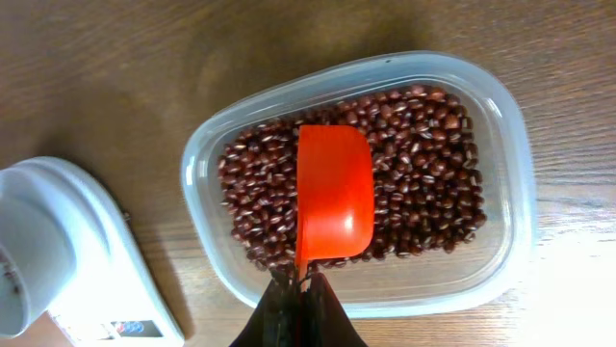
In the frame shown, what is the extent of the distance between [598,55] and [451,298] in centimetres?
14.4

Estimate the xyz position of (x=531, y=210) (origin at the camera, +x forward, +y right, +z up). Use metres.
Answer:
(0.121, 0.089, -0.015)

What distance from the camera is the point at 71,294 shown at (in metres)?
0.307

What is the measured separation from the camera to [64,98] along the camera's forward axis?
281mm

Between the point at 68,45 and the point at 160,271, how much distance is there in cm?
21.7

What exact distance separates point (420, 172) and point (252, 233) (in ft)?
0.327

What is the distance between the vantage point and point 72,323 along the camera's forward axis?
1.129 feet

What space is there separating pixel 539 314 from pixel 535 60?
0.163m

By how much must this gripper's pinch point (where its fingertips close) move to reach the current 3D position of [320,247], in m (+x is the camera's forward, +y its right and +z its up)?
(0.024, 0.006, 0.007)

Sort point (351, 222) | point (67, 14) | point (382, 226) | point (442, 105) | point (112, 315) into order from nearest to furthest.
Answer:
point (351, 222) < point (442, 105) < point (382, 226) < point (67, 14) < point (112, 315)

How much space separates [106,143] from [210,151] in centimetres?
17.1

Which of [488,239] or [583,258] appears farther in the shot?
[583,258]

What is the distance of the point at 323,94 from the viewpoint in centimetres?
13.8

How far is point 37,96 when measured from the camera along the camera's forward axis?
0.291m

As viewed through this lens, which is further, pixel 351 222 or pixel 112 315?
pixel 112 315

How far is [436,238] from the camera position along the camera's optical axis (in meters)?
0.158

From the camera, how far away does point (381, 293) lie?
16.1 centimetres

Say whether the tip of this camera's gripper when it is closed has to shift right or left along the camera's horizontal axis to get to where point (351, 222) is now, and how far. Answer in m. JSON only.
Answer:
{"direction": "right", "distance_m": 0.018}

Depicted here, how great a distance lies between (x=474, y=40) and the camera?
0.567 ft

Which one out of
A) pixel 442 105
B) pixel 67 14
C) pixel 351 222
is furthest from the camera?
pixel 67 14

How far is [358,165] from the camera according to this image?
0.124 m

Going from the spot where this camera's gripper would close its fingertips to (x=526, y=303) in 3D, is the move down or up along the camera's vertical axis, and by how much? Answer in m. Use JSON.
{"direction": "down", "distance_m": 0.052}

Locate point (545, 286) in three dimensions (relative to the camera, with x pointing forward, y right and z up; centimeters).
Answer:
(19.9, 15.5, -7.3)

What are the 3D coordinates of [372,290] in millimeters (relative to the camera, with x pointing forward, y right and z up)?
(165, 35, -62)

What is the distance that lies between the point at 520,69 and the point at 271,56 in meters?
0.148

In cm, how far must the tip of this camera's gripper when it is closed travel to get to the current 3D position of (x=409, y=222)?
8.5

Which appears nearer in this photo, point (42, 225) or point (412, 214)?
point (412, 214)
